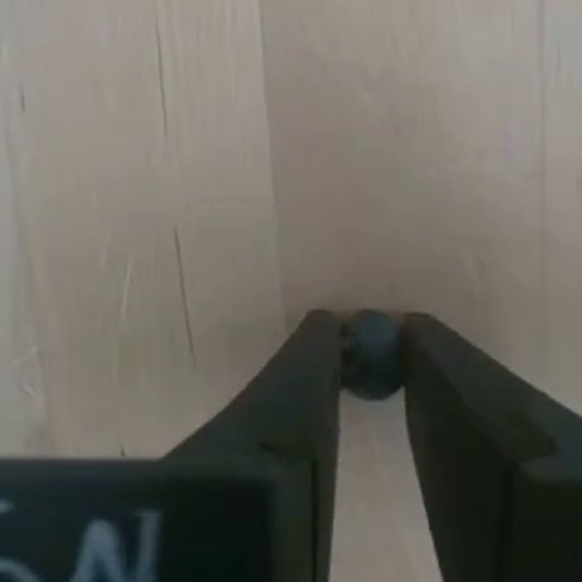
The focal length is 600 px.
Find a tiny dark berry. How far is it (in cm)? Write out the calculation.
Location: (369, 354)
Opposite edges: (372, 310), (372, 398)
Size in pixels = 398 - 310 = 88 px
True size ≈ 1.4 cm
Depth = focal length * true size / size in pixels = 600 * 1.4 / 88 = 9.5 cm
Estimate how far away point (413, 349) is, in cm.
8.9
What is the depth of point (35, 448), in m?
0.103
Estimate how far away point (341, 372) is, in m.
0.098
